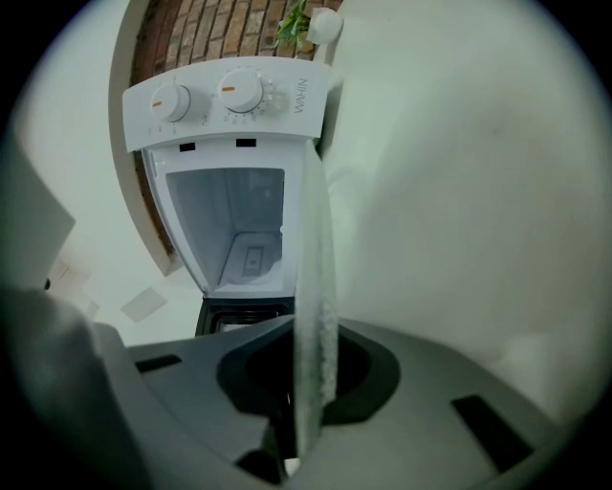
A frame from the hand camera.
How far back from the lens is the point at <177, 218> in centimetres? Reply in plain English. 18.0 centimeters from the camera.
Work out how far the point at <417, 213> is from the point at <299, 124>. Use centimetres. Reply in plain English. About 13.4 centimeters.
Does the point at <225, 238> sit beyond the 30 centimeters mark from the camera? yep
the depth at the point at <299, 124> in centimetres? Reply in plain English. Looks like 11.9 centimeters.
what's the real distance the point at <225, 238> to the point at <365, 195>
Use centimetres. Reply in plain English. 43.0 centimeters
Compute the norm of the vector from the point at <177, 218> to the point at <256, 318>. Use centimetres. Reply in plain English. It's about 26.3 centimeters.
